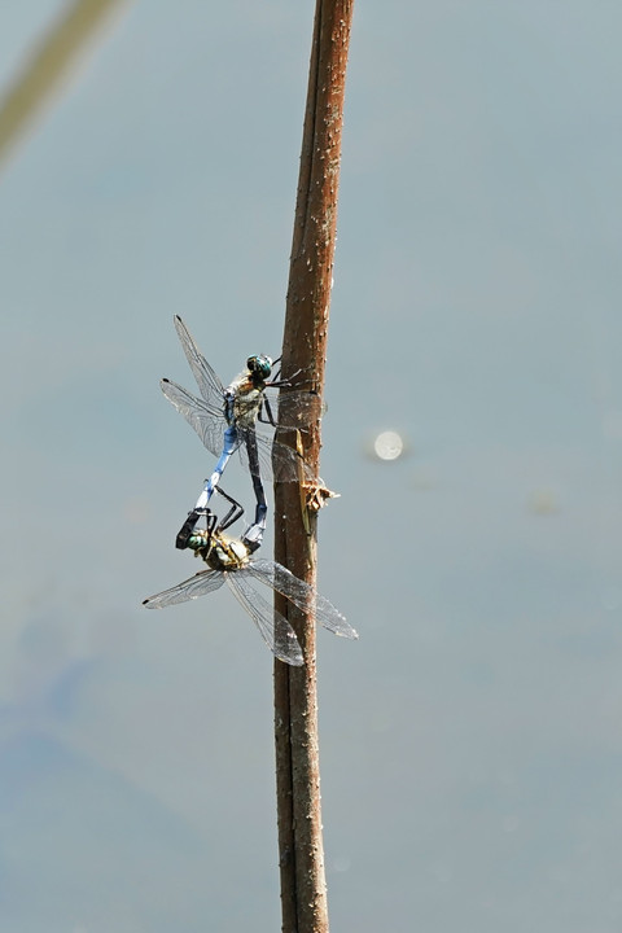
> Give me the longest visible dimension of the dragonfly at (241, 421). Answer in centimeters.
5.2 cm
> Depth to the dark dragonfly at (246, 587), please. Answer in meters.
0.389 m
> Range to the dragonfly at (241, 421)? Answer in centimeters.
39.8 cm
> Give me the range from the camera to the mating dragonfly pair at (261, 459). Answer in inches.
15.5 in
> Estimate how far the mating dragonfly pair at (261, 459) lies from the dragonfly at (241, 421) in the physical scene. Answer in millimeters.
11 mm
